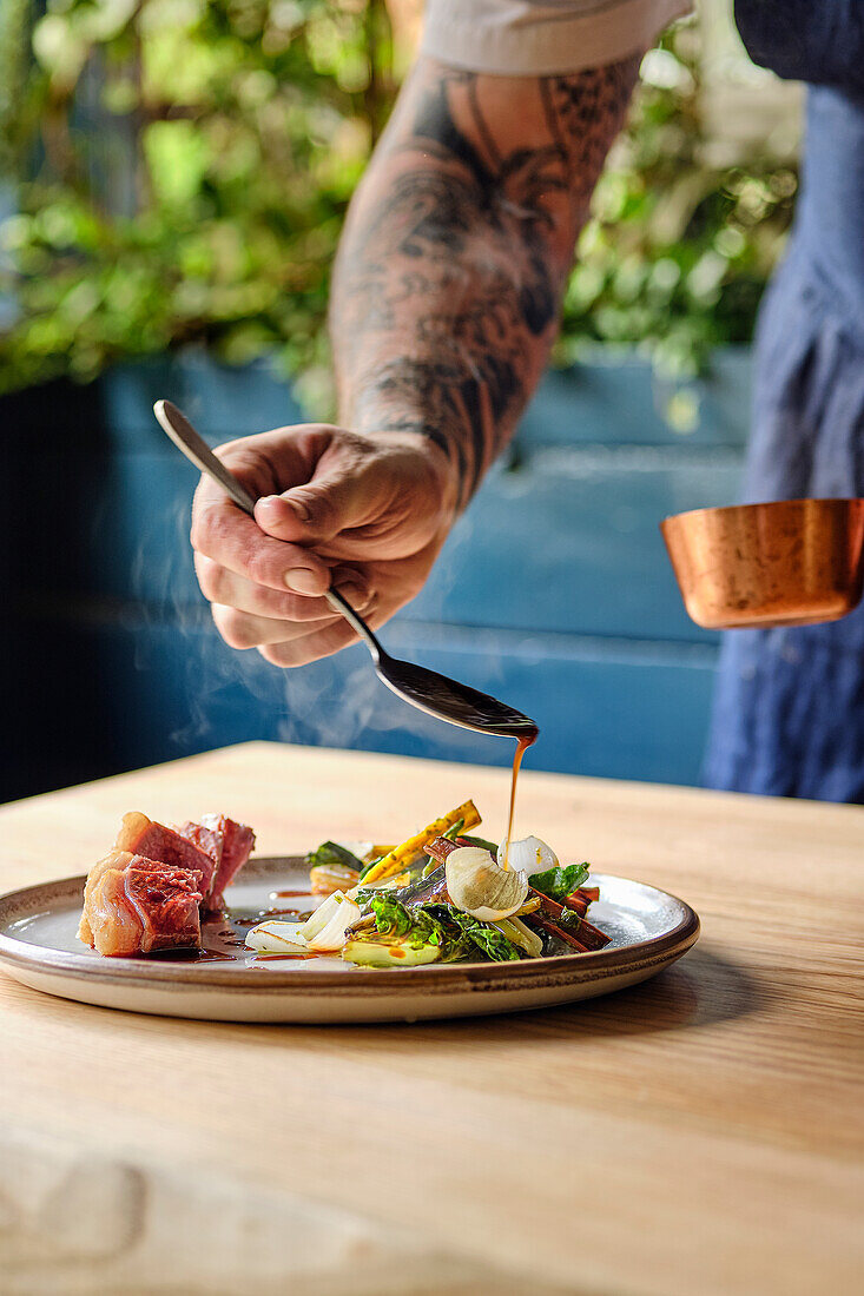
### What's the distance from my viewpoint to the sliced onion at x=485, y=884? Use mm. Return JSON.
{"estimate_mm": 727}

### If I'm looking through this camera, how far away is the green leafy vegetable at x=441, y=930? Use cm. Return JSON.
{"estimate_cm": 71.4}

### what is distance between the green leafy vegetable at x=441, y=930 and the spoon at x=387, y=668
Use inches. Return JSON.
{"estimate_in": 6.2}

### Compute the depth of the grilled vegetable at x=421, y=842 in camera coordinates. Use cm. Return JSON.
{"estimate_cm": 78.9}

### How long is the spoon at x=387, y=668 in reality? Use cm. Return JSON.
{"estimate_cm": 20.8}

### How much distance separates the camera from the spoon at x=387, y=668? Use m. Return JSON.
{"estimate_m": 0.841}

